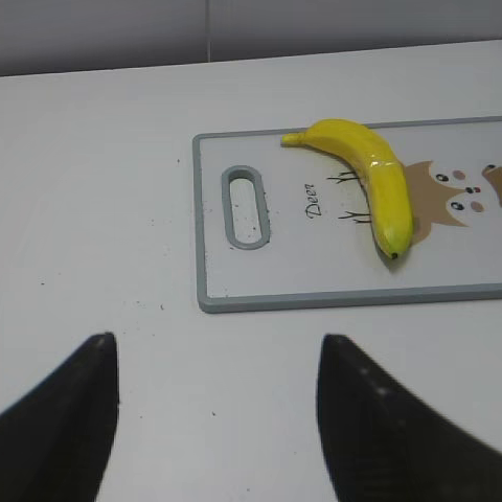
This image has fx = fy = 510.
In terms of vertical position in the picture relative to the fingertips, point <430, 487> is further down.
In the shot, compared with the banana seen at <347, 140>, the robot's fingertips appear lower.
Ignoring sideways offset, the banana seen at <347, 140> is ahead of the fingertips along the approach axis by 39.4 centimeters.
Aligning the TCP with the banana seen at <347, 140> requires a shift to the right.
